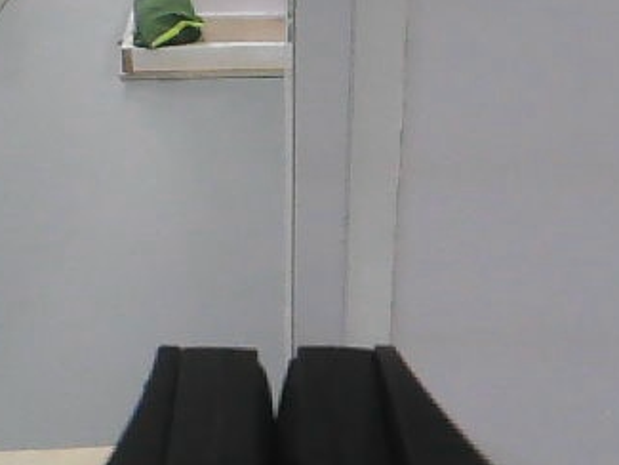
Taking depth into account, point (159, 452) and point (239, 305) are 5 feet apart.
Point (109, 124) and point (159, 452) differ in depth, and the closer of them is point (159, 452).
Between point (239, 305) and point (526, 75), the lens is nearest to point (526, 75).
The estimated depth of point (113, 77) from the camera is 9 feet.
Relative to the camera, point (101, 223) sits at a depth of 7 feet.
